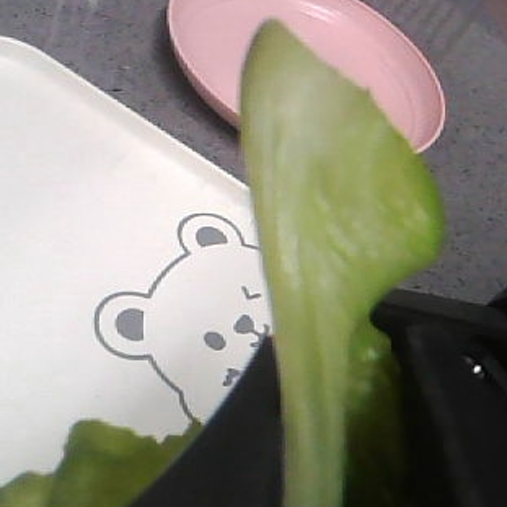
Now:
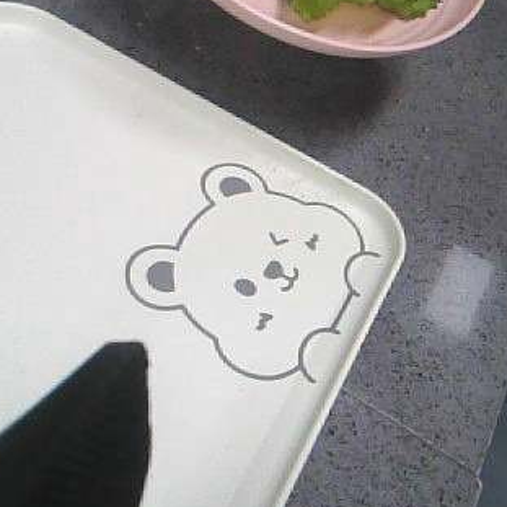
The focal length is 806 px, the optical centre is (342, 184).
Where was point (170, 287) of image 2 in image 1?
[138, 336]
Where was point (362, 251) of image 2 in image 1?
hidden
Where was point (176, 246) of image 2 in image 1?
[148, 294]
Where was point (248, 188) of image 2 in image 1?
[225, 239]
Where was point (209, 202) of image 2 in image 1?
[184, 251]
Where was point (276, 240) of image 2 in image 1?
[248, 294]
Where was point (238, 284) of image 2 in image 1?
[208, 337]
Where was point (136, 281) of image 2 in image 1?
[104, 327]
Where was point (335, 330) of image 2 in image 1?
hidden
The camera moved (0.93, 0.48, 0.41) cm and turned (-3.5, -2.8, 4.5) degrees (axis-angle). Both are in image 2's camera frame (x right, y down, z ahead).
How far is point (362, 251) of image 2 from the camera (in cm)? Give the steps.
Match in image 1: hidden, so can't triangulate
Estimated depth ≈ 40.4 cm
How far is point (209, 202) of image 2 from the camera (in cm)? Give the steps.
Match in image 1: (184, 251)
Lens distortion: small
Without the rotation = (184, 251) rotated by (3.5, 2.8, -4.5) degrees = (229, 212)
Parallax in x = 229 - 209 = 20 px
Pixels from centre = 229 - 342 = -113 px
Depth = (focal length × move right - pixels from centre × move ahead) / parallax = (806 × 0.93 - (-113) × 0.41) / 20 = (749.58 - (-46.33)) / 20 = 795.91 / 20 = 39.8 cm
